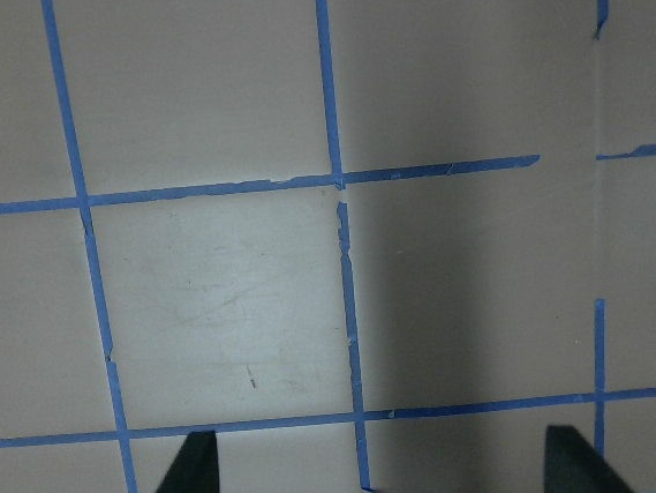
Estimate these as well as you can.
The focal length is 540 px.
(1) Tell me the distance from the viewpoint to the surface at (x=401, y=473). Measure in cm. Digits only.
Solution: 55.9
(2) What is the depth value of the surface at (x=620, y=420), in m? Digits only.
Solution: 0.539
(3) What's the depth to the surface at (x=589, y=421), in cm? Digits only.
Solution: 54.0
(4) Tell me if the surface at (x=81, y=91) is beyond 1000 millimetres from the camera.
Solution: No
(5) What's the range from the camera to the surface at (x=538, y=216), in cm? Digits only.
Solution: 49.5
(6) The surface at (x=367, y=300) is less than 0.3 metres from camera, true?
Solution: No
